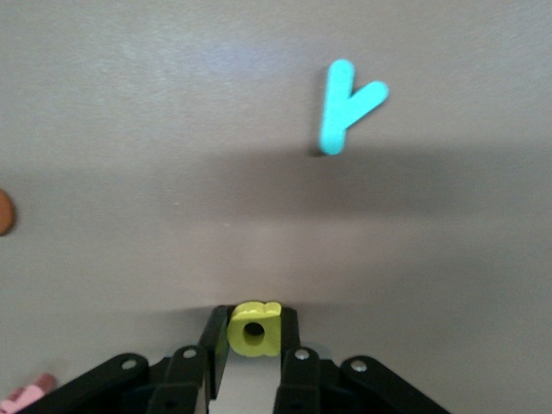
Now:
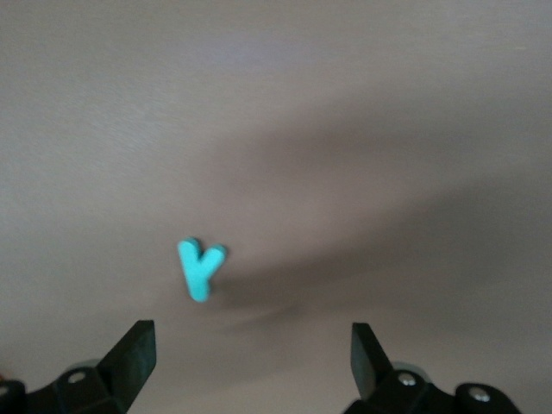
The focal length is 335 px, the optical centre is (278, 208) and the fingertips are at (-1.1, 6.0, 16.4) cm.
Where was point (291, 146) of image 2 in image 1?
out of view
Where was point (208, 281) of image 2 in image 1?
[347, 130]
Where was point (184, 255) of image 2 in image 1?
[334, 81]
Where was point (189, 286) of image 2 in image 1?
[322, 126]
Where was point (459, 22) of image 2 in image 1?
out of view
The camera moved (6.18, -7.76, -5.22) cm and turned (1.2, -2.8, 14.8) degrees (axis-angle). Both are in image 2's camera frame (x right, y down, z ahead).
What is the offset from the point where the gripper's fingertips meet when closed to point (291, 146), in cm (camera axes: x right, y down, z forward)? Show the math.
Match in image 1: out of view, so can't triangulate
Depth ≈ 17.1 cm
Right of the camera = (x - centre x) * depth / focal length = (291 - 278) * 17.1 / 335 = 0.7 cm
Down from the camera = (y - centre y) * depth / focal length = (146 - 208) * 17.1 / 335 = -3.2 cm
Offset = (right, down, depth) - fingertips = (0.7, -3.2, 17.1) - (-1.1, 6.0, 16.4) = (1.8, -9.2, 0.7) cm
Between the fingers? no
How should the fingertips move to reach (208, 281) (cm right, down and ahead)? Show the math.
Match in image 1: (347, 130)
Lens distortion: small
Without the rotation = (347, 130) rotated by (-1.2, 2.8, -14.8) degrees = (342, 119)
Parallax in y = 119 - 281 = -162 px
Pixels from centre = 119 - 208 = -89 px
Depth = (focal length * move down - pixels from centre * move ahead) / parallax = (335 * (-7.76) - (-89) * (-5.22)) / (-162) = (-2599.6 - 464.58) / (-162) = -3064.18 / (-162) = 18.9 cm
Right of the camera = (x - centre x) * depth / focal length = (208 - 278) * 18.9 / 335 = -3.9 cm
Down from the camera = (y - centre y) * depth / focal length = (281 - 208) * 18.9 / 335 = 4.1 cm
Offset = (right, down, depth) - fingertips = (-3.9, 4.1, 18.9) - (-1.1, 6.0, 16.4) = (-2.8, -1.9, 2.5) cm
Between the fingers? no
